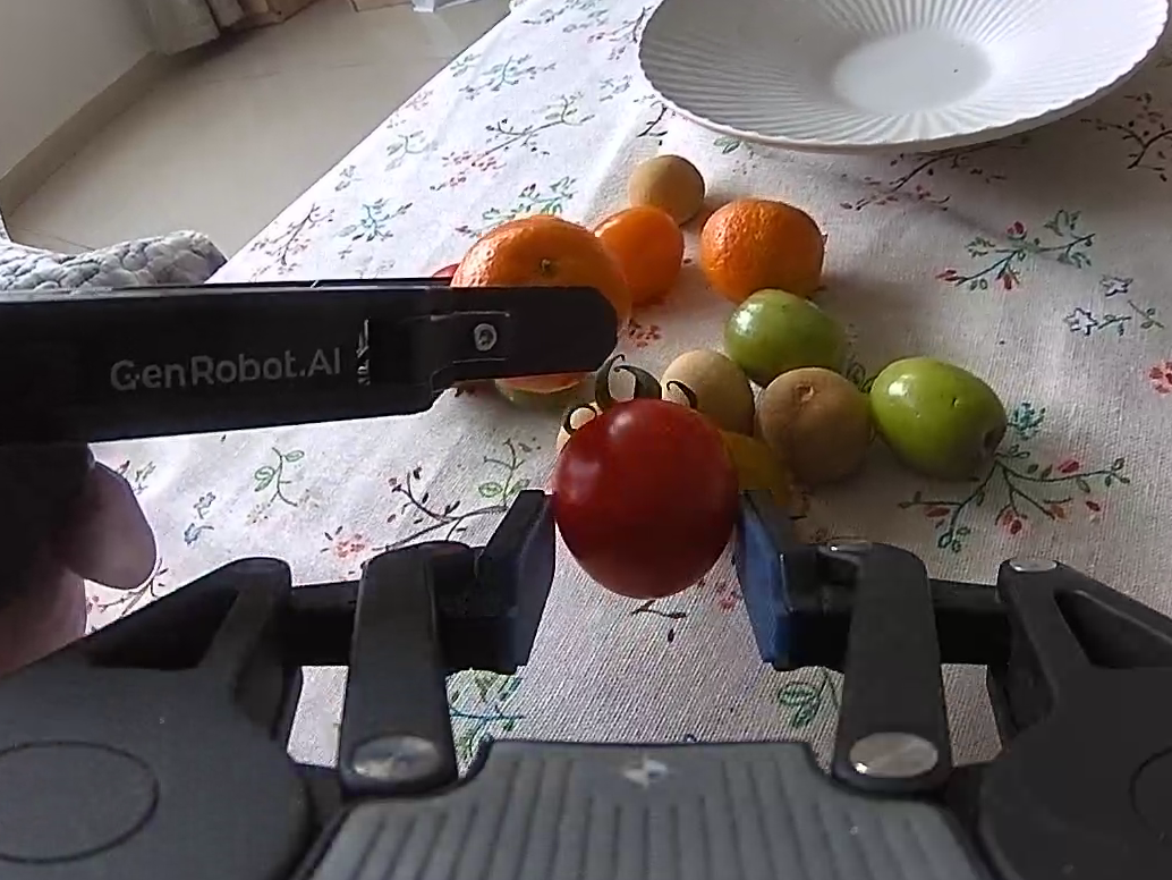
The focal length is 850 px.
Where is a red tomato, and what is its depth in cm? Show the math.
Position in the image: (647, 498)
Opposite edges: (619, 595), (669, 401)
Apparent span = √((669 − 619)² + (595 − 401)²) = 200 px
Real span ≈ 3.3 cm
Distance = focal length × real span ÷ apparent span = 850 × 3.3 ÷ 200 = 14.0 cm
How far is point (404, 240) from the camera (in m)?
0.350
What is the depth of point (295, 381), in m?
0.103
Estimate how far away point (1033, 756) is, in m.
0.053
